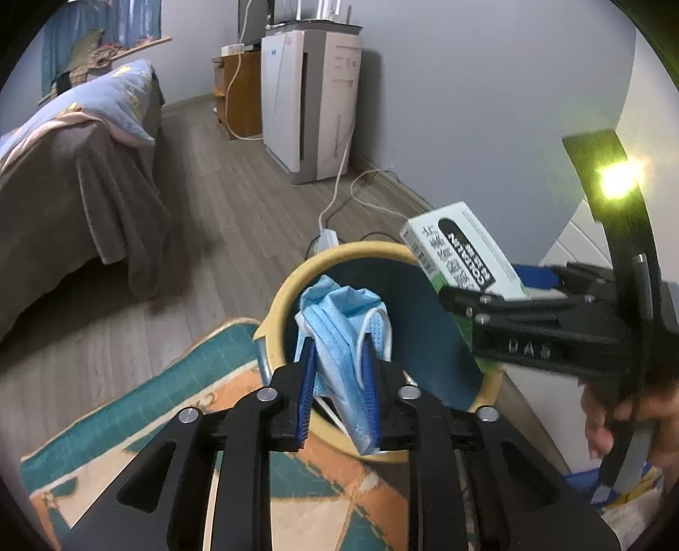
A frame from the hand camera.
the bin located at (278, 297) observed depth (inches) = 10.5
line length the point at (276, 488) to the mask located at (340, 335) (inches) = 6.8
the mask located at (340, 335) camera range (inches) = 4.8
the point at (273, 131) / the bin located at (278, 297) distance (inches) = 35.3
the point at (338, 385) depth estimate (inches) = 4.4
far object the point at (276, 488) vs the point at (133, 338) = point at (133, 338)
